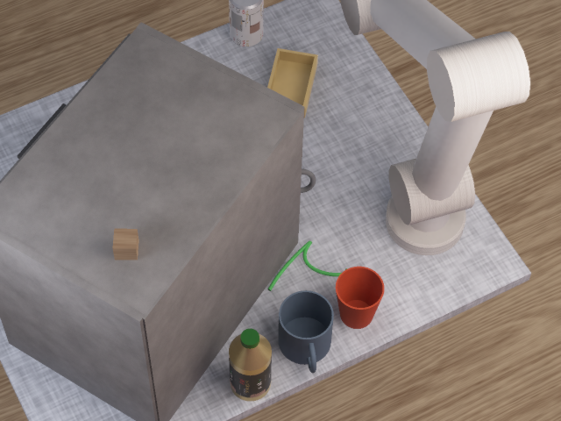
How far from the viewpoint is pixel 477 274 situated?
253.9 cm

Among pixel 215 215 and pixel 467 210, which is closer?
pixel 215 215

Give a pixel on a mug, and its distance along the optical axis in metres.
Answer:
(305, 328), 2.475 metres

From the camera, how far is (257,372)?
2.31 metres

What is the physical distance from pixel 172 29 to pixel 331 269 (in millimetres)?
1616

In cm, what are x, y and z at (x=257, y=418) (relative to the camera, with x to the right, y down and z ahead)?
(-5.5, 49.2, 337.7)

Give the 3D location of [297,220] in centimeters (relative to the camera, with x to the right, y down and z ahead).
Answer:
(3.0, 1.8, 249.4)

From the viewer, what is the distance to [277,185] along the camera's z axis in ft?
7.50

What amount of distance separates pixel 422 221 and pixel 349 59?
43.1 centimetres

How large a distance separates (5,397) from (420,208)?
1.38 m

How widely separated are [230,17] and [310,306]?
0.63m

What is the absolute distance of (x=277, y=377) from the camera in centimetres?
243.0

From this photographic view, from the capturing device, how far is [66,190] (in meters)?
2.14

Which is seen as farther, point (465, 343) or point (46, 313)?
point (465, 343)

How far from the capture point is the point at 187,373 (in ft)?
7.69

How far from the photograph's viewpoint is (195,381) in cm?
240.8

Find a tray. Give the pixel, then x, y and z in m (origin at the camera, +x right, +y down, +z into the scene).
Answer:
[294, 75], at (0.026, -0.260, 2.761)

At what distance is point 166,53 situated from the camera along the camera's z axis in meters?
2.28

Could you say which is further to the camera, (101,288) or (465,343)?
(465,343)
